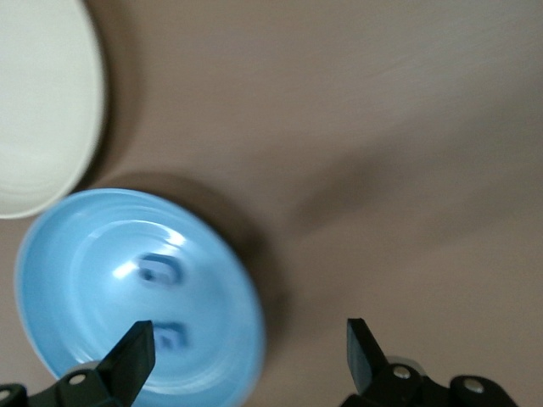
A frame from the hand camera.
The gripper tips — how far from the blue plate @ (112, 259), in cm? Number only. 14.7
